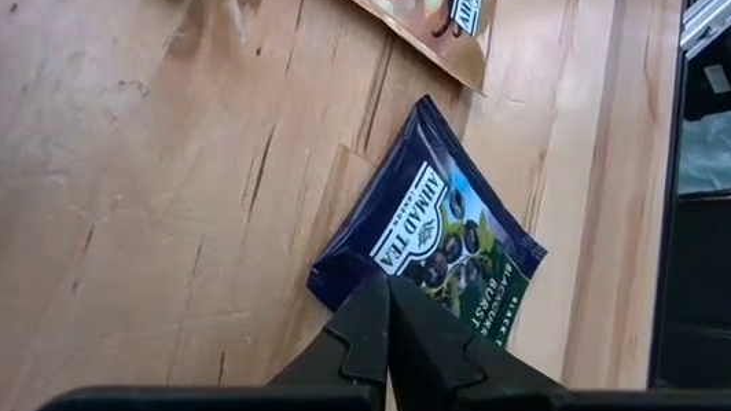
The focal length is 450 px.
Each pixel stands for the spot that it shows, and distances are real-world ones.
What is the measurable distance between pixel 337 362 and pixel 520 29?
19.8 centimetres

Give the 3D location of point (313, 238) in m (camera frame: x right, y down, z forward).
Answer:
(-0.015, 0.010, 0.131)

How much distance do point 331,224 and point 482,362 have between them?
0.08 meters

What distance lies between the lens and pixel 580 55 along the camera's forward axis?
0.832ft

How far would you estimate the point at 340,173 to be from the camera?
5.46 inches

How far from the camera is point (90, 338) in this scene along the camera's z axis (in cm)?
9.3

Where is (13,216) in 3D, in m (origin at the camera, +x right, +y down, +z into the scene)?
(-0.070, 0.002, 0.086)

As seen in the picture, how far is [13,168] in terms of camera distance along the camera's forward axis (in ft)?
0.28

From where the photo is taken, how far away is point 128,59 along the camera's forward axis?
10.0 centimetres

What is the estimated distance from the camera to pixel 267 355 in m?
0.12

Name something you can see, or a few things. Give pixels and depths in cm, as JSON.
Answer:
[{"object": "dark blue sachet", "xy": [439, 238], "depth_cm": 15.9}]

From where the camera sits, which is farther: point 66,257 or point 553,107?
point 553,107

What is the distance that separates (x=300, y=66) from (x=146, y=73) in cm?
4.4

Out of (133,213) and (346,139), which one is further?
(346,139)

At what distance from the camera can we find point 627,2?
30.3cm

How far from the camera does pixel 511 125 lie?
204mm
